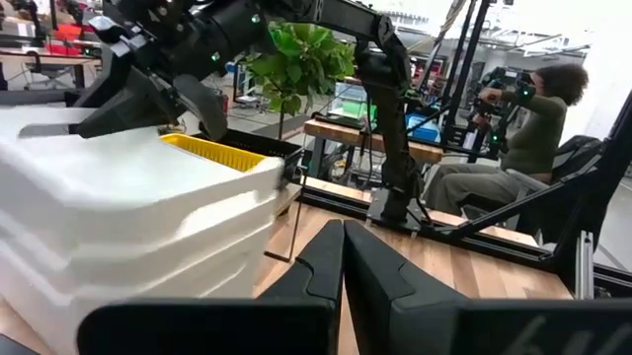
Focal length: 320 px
<question>From the camera, how far is the point at <597, 281>?</question>
<answer>67 cm.</answer>
<question>Give the 3D distance separating the point at <403, 253> and the point at <597, 281>.</question>
<answer>42 cm.</answer>
<question>So how far away from us is the point at <568, 242> in this picture?</question>
<answer>66 cm.</answer>
<question>Which has the larger distance to the camera, the point at <25, 65> or the point at <542, 179>?</question>
<answer>The point at <25, 65>.</answer>
<question>I'd like the distance from the camera to the point at <546, 159>.</question>
<answer>181 cm.</answer>
<question>For the point at <460, 177> and the point at <403, 253>, which is farther from the camera?</question>
<answer>The point at <460, 177>.</answer>
